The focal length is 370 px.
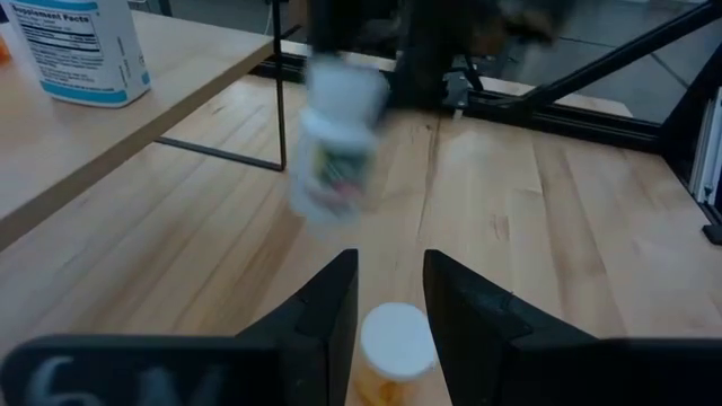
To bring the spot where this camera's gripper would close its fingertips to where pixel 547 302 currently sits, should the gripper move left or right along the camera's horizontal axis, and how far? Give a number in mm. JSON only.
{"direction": "right", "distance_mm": 150}

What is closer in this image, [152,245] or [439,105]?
[152,245]

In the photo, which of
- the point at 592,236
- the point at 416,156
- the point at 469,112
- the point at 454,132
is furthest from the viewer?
the point at 469,112

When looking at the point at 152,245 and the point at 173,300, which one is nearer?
the point at 173,300

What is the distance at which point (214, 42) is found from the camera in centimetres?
30.1

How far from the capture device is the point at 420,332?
21.1 centimetres

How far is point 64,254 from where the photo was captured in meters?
0.305

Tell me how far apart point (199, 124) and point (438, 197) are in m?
0.323

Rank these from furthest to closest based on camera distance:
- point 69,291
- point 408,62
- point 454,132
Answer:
point 454,132, point 69,291, point 408,62

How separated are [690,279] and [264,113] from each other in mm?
529

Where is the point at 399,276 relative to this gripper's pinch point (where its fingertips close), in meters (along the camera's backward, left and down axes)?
(-0.212, -0.022, 0.043)

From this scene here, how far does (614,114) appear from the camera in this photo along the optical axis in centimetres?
57.6

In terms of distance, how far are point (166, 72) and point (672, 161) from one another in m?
0.640

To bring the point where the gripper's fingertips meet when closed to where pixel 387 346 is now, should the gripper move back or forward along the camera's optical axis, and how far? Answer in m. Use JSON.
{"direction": "forward", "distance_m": 0.092}

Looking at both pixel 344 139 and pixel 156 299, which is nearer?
pixel 344 139

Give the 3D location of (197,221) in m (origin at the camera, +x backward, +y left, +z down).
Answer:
(-0.348, 0.158, 0.014)

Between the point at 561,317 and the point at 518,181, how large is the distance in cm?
19.4

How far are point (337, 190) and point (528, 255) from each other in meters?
0.232

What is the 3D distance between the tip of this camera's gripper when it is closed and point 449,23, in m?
0.132

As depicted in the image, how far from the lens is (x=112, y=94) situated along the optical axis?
0.672ft

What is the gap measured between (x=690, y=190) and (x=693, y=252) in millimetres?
134

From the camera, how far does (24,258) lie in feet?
0.974

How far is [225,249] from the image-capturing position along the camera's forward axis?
0.325 m

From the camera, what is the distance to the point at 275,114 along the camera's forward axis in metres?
0.519

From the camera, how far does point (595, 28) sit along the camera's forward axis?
357.4 cm

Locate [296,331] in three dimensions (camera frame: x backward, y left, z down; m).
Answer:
(-0.060, 0.011, 0.021)

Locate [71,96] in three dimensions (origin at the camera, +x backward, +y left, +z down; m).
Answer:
(-0.205, 0.166, -0.063)
